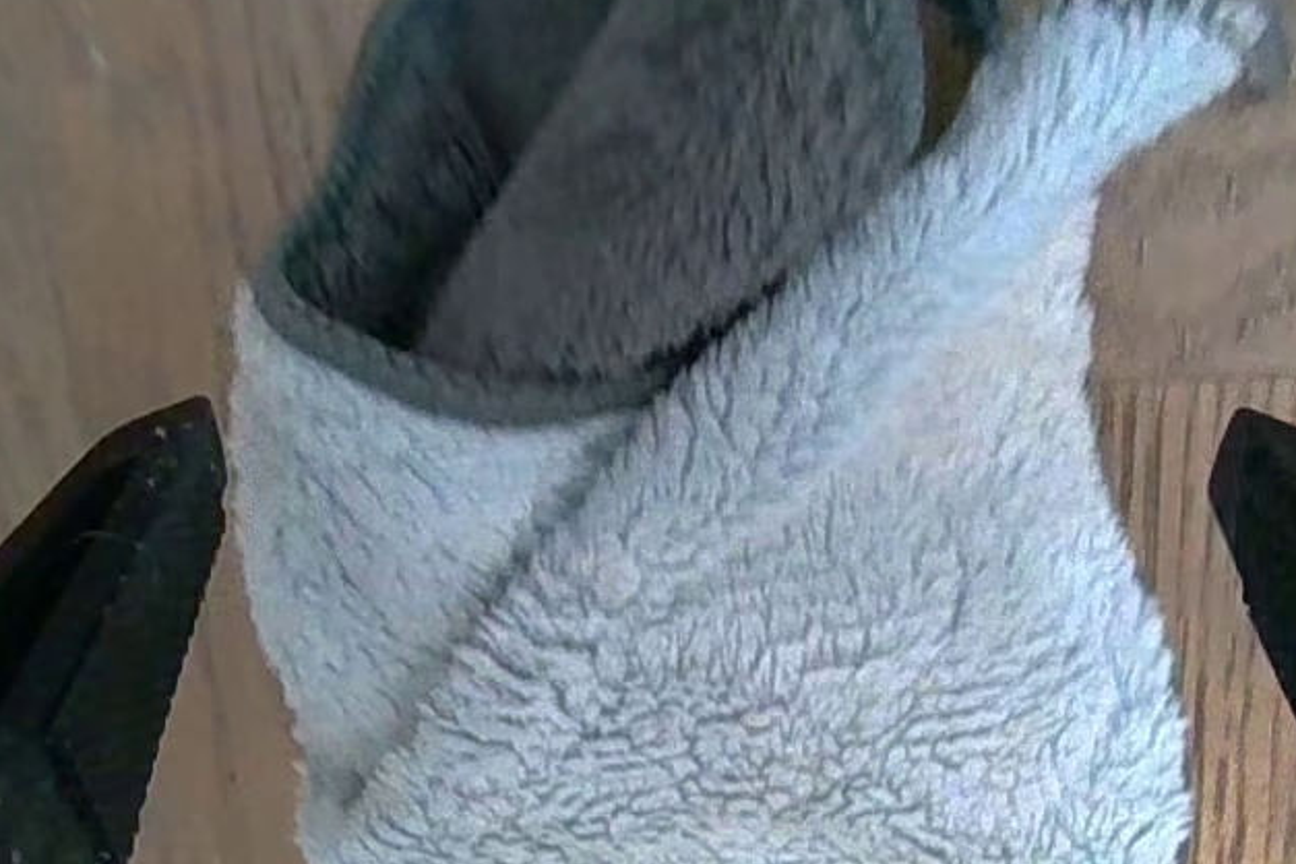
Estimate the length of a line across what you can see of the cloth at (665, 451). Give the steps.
True size ≈ 9.9 cm
Edge pixels: (232, 399), (1110, 505)
Size in the image = sqrt((1110 - 232)^2 + (505 - 399)^2) = 884 px
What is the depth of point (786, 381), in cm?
12.2
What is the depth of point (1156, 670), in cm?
16.0
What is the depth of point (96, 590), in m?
0.094
